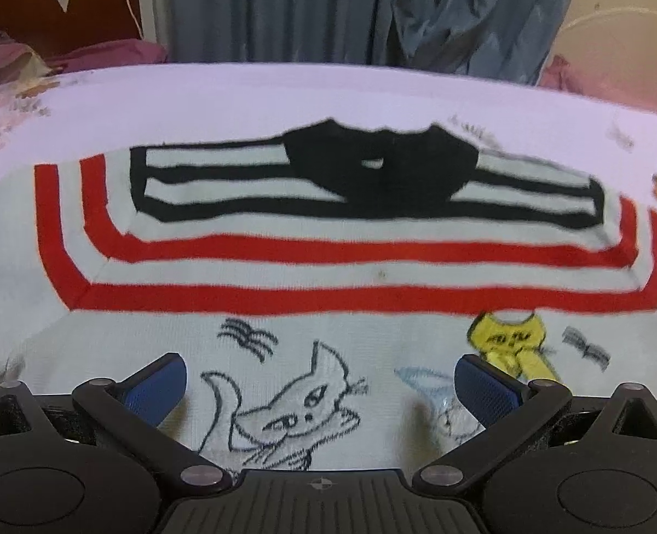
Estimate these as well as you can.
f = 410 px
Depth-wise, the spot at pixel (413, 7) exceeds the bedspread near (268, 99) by 816mm.
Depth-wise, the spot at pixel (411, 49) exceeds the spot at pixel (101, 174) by 999mm.
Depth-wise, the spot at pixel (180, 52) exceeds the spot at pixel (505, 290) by 1086mm.
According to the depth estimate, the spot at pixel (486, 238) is 257mm from the camera.
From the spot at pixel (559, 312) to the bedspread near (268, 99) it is 311mm.
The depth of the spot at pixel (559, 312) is 218mm.
